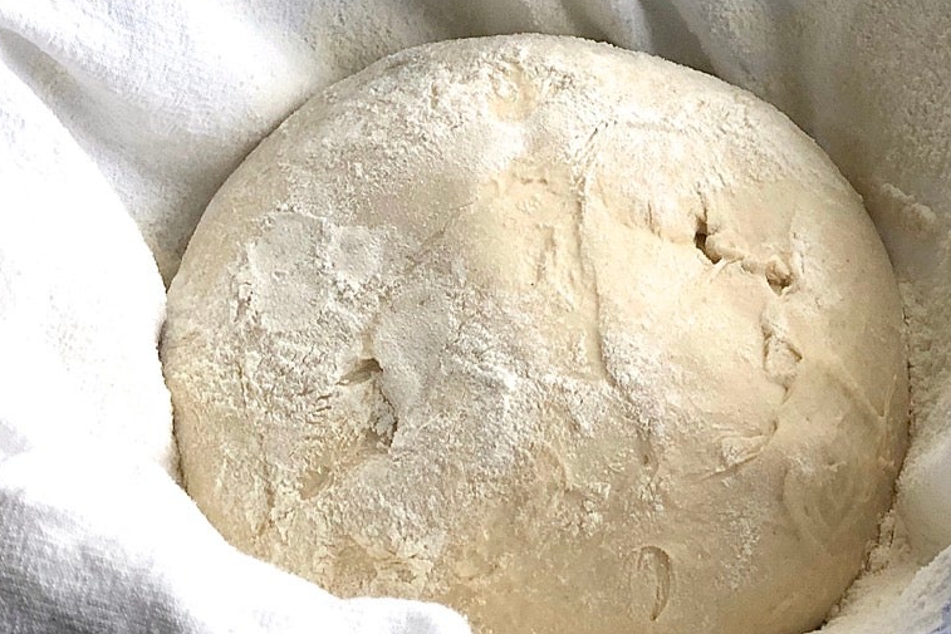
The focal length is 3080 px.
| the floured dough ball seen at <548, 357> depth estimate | 72.5 cm |
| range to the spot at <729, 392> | 72.6 cm |
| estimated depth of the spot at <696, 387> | 72.5 cm |
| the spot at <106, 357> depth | 72.2 cm |
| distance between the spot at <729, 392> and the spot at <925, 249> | 7.6 cm |
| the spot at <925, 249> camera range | 77.4 cm |
